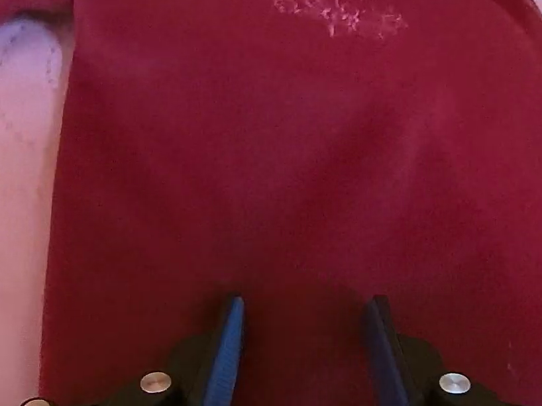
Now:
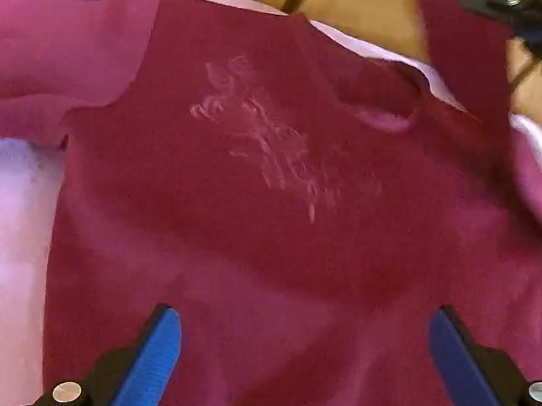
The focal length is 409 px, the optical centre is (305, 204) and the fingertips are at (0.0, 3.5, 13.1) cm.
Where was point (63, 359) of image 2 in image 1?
[79, 178]
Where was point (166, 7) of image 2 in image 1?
out of view
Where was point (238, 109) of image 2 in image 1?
out of view
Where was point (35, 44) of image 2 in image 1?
out of view
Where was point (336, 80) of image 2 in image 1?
out of view
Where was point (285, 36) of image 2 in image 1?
out of view
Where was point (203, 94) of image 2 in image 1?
out of view
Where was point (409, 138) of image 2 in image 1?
out of view
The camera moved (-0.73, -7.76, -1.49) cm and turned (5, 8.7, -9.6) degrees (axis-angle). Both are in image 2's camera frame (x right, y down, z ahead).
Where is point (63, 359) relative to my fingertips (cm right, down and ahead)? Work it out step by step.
Same point in image 1: (79, 178)
Lens distortion: too large to triangulate
Depth ≈ 13.2 cm
Right of the camera ≈ -9.6 cm
Down from the camera ≈ 6.1 cm
From the fingertips = (right, down, depth) − fingertips = (-9.6, 6.1, 13.2) − (0.0, 3.5, 13.1) = (-9.6, 2.6, 0.1) cm
Between the fingers? no
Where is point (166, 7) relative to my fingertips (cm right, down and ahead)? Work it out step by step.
Same point in image 1: out of view, so can't triangulate
Depth ≈ 24.8 cm
Right of the camera ≈ -9.7 cm
Down from the camera ≈ -13.7 cm
From the fingertips = (right, down, depth) − fingertips = (-9.7, -13.7, 24.8) − (0.0, 3.5, 13.1) = (-9.7, -17.2, 11.7) cm
Between the fingers? no
